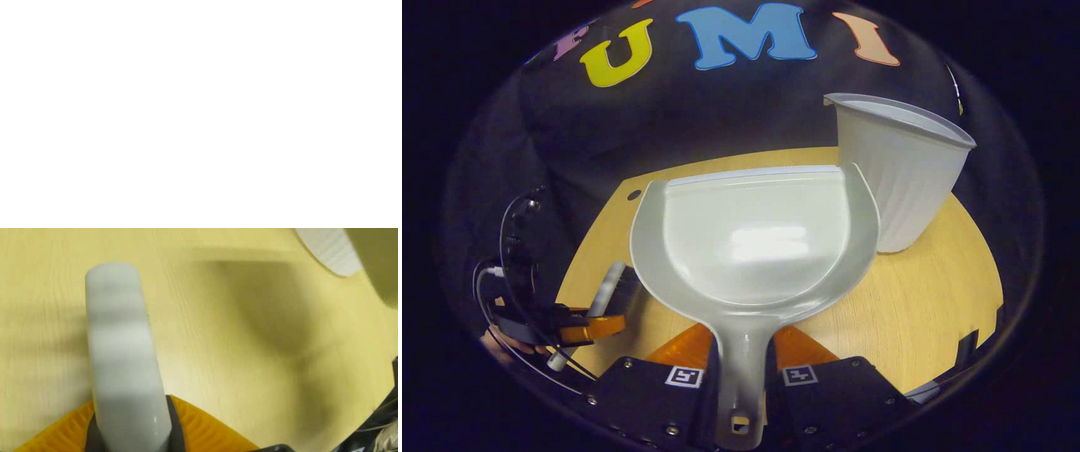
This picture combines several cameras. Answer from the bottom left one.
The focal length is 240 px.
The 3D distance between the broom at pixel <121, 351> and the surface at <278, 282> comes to 29.5 cm.
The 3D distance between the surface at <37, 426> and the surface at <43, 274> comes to 18.8 cm.
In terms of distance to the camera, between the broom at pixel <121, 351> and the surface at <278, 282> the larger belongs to the surface at <278, 282>.
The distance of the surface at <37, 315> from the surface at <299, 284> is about 37.9 cm.
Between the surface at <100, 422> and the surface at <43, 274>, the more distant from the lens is the surface at <43, 274>.
